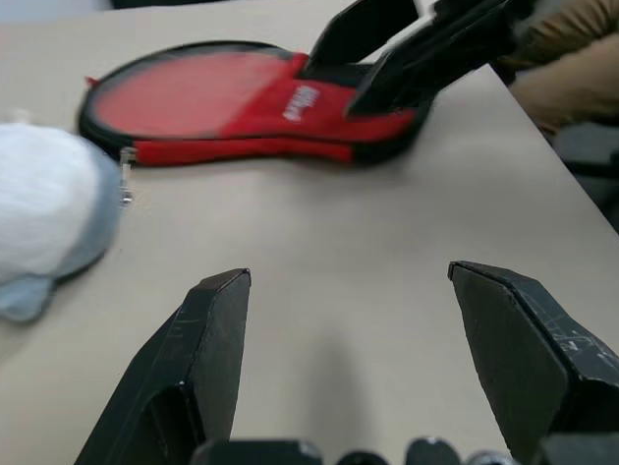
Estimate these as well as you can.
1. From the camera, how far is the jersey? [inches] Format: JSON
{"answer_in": null}
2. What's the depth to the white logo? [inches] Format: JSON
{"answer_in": 9.6}
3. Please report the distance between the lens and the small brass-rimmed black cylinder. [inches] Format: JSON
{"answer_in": null}
